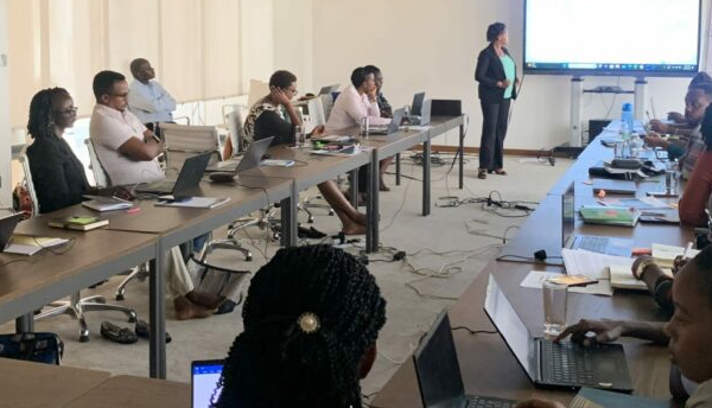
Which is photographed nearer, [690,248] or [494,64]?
[690,248]

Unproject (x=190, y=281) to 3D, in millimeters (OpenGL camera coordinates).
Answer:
(-854, -402, -5053)

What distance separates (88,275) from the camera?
309cm

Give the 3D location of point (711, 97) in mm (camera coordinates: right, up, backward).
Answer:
(2346, 701, -6347)

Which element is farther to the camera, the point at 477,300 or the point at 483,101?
the point at 483,101

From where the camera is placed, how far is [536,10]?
442 inches

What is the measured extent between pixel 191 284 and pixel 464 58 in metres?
7.46

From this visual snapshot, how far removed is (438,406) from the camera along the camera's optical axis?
184 centimetres

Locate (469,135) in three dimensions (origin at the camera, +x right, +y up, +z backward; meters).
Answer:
(1.41, 0.85, -12.09)

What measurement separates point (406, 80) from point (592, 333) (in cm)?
993

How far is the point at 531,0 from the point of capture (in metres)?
11.2

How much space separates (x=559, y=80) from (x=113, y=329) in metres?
8.08

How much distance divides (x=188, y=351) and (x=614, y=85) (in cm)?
803

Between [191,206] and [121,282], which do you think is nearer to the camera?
[191,206]

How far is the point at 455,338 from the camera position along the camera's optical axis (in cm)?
250

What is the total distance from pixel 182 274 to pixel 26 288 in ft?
7.25

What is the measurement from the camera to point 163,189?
4561 millimetres

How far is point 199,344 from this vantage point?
4.61m

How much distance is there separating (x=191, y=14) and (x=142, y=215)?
22.0ft

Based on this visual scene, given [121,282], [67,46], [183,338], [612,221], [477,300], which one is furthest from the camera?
[67,46]

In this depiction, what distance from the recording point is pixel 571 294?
2.88m

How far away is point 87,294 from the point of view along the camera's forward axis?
5.36 m

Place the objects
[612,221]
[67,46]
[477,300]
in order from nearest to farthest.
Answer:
[477,300], [612,221], [67,46]
